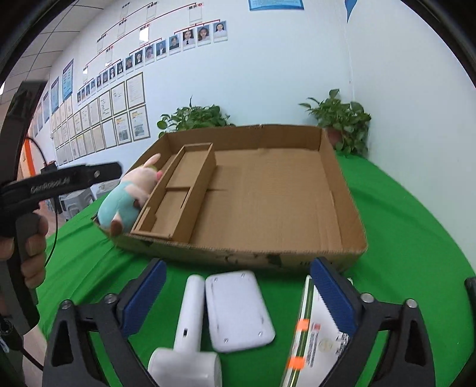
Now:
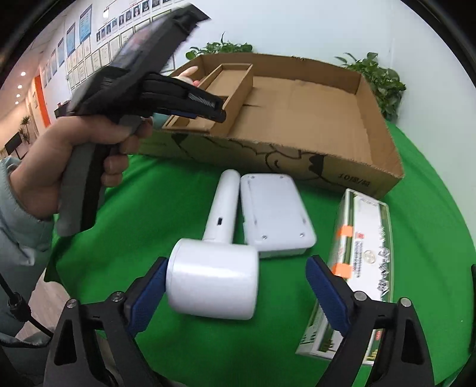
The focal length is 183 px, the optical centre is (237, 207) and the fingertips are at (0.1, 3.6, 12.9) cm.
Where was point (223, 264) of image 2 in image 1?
[189, 371]
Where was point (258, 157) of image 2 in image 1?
[219, 259]
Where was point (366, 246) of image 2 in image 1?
[322, 335]
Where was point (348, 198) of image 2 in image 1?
[307, 287]
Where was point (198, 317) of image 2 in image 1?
out of view
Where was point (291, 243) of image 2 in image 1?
[250, 342]
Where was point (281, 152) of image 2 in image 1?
[238, 255]
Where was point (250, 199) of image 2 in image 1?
[212, 304]
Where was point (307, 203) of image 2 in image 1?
[269, 295]
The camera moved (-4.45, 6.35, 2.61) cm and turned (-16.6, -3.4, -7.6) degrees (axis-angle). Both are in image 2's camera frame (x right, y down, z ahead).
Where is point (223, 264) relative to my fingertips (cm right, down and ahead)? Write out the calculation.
In image 1: (189, 371)
Lens distortion: too large to triangulate
Depth by eye: about 12.6 cm
Right of the camera: about -1.0 cm
Down from the camera: about 4.1 cm
Offset = (right, down, depth) - fingertips = (-1.0, 4.1, 12.6) - (0.1, 3.6, 12.9) = (-1.1, 0.5, -0.3) cm
Between the fingers? yes
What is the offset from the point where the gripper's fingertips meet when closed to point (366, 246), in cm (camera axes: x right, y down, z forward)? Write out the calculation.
In image 1: (322, 335)
Lens distortion: too large to triangulate
Depth by eye: about 14.9 cm
Right of the camera: about 13.2 cm
Down from the camera: about 3.9 cm
Offset = (right, down, depth) - fingertips = (13.2, 3.9, 14.9) - (0.1, 3.6, 12.9) = (13.1, 0.3, 2.0) cm
Between the fingers? no
